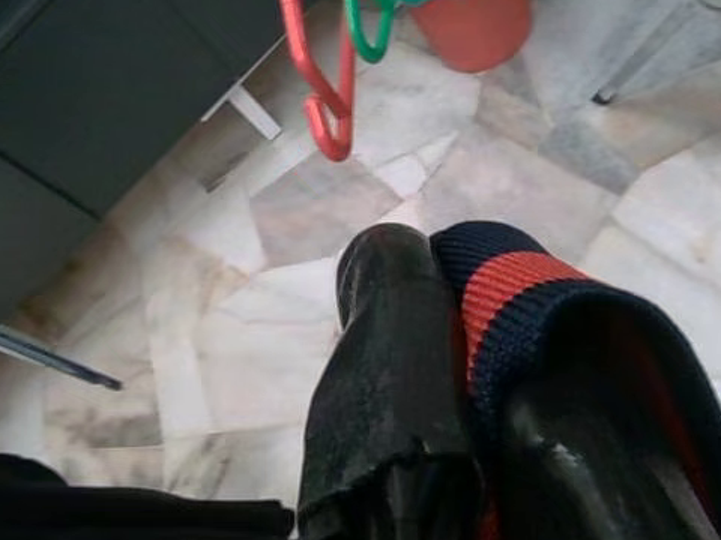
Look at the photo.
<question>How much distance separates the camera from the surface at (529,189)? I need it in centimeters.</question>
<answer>100.7 cm</answer>
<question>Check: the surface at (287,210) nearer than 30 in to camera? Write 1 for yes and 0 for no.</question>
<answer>0</answer>
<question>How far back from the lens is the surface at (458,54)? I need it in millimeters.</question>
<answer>1123 mm</answer>
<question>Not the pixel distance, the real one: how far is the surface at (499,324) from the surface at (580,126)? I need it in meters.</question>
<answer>1.045 m</answer>
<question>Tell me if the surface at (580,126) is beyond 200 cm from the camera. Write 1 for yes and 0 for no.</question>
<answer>0</answer>
